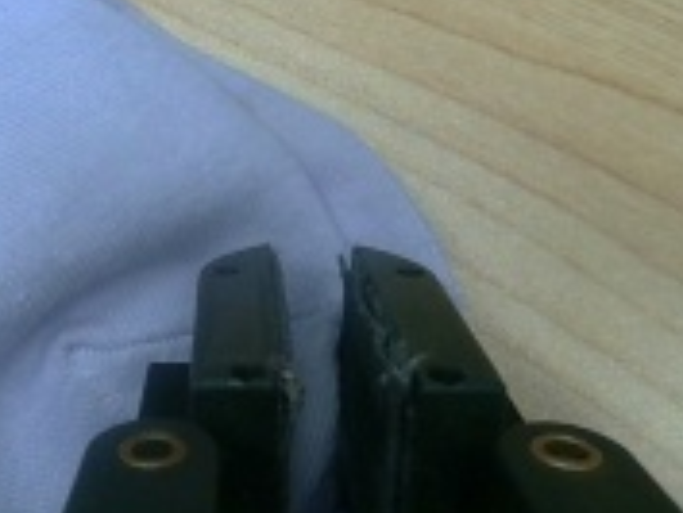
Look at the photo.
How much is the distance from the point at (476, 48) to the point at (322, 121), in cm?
3.1

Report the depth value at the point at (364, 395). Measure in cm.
8.4

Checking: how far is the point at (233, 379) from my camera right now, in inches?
2.9

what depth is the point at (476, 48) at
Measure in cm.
13.6

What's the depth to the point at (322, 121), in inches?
4.8

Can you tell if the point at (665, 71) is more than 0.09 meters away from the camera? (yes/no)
Yes

